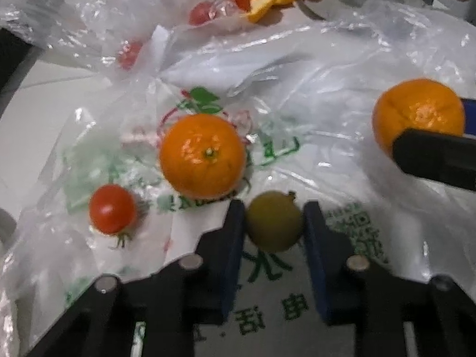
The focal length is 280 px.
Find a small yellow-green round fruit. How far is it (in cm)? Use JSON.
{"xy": [274, 221], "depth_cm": 10.8}
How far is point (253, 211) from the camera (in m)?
0.11
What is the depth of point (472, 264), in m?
0.12
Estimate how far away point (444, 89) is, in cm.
10.8
